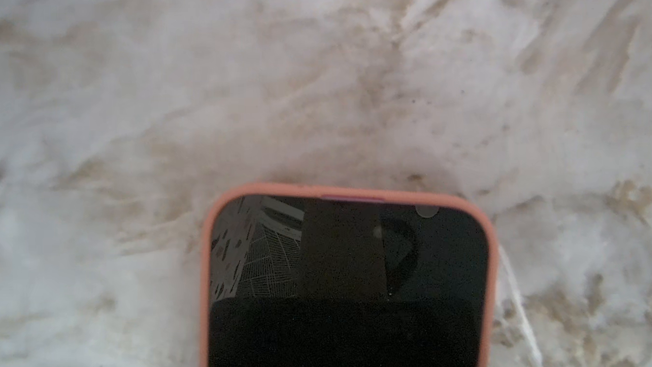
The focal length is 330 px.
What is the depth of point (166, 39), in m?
0.088
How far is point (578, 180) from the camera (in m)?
0.090
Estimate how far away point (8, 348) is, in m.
0.097
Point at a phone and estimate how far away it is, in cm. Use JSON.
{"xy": [347, 296], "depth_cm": 8.3}
